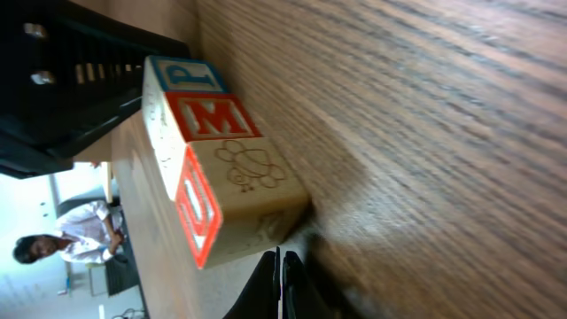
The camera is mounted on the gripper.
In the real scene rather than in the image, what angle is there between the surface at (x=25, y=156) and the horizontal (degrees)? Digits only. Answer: 88
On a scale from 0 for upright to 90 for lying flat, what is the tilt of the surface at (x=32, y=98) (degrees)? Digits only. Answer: 2
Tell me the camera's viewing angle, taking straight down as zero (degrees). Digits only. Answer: 53
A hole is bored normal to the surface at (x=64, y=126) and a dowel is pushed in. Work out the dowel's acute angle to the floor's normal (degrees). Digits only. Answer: 66
